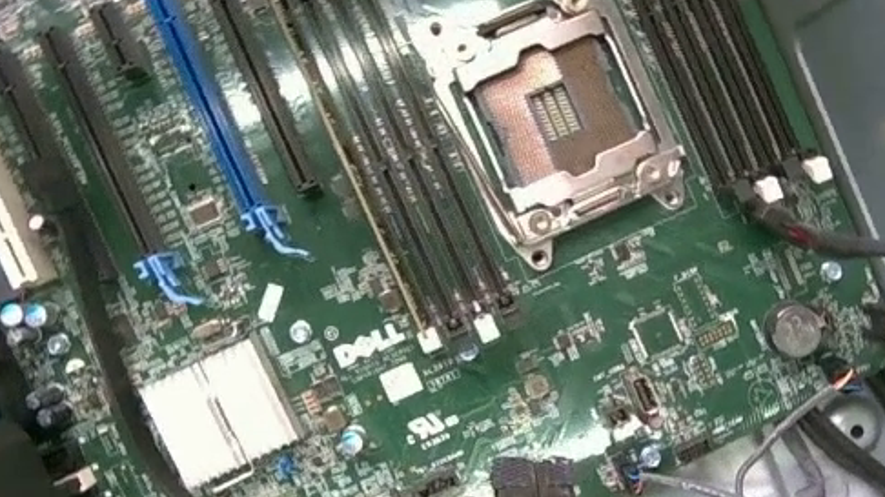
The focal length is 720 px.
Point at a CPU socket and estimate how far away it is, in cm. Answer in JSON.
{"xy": [550, 106], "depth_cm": 27.3}
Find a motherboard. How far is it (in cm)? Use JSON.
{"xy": [405, 110], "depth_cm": 27.0}
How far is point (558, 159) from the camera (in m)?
0.272
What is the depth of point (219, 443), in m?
0.259
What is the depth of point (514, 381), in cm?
27.5
